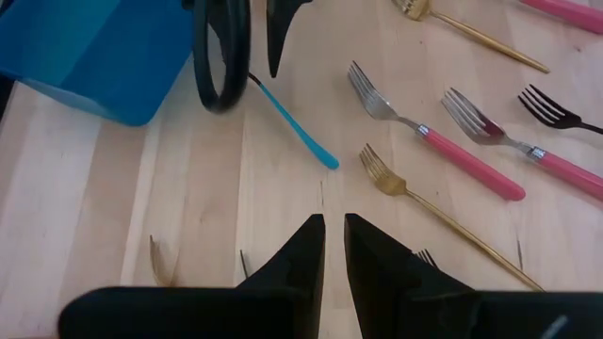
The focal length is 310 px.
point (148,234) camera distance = 26.2 cm
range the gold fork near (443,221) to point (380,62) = 17.2 cm
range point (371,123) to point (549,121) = 17.1 cm
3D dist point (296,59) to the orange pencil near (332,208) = not in this picture
